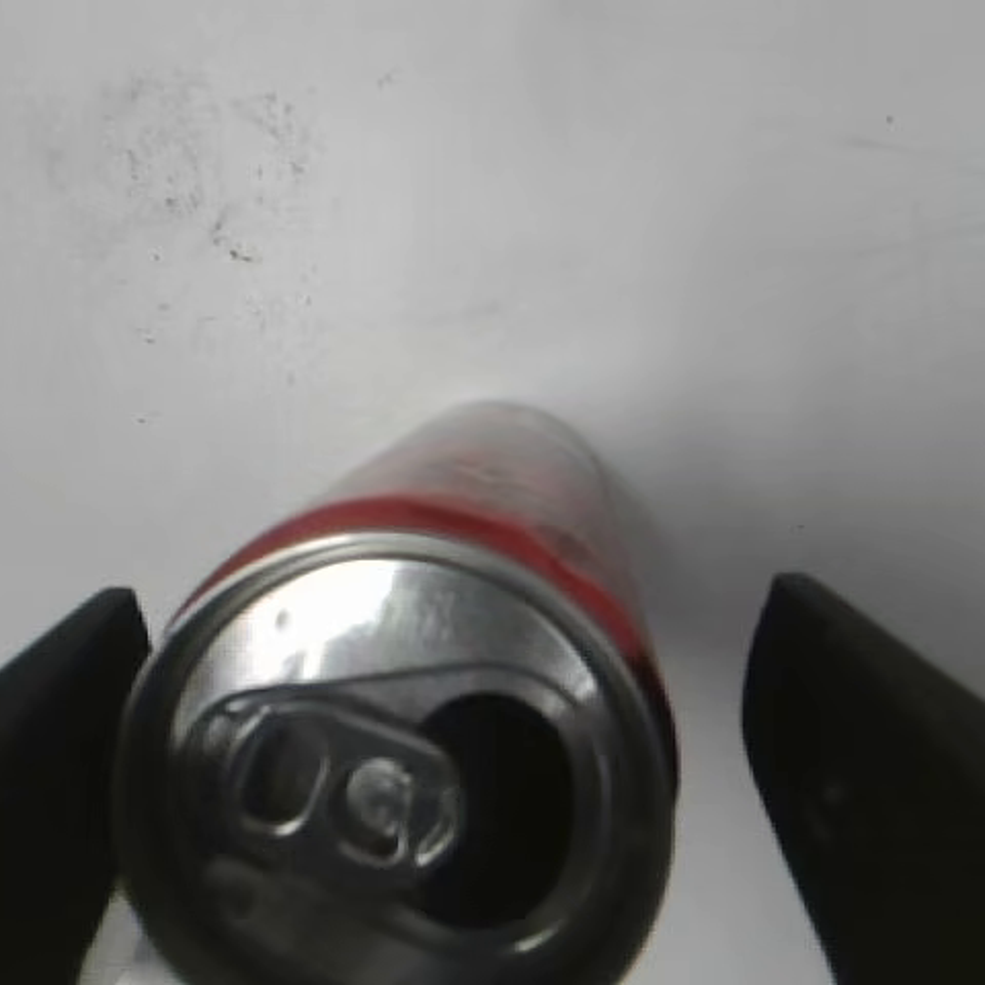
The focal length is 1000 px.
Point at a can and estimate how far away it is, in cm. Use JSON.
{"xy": [399, 754], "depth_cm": 9.4}
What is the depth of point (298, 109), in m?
0.23
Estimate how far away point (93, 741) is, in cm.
10.2
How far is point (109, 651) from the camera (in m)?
0.10
